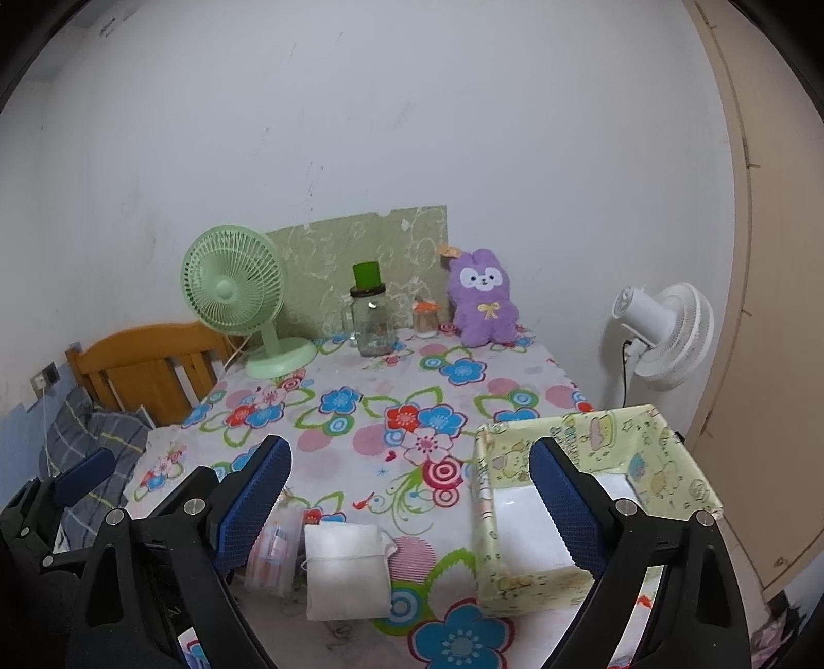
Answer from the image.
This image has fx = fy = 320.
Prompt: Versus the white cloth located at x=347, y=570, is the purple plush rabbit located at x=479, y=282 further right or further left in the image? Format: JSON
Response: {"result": "right"}

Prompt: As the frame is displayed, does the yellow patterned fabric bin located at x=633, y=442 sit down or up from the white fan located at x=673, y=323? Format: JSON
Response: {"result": "down"}

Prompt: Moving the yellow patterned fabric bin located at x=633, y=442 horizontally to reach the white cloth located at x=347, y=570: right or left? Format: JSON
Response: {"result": "left"}

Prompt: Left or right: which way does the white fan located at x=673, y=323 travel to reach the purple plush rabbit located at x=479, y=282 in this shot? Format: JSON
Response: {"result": "left"}

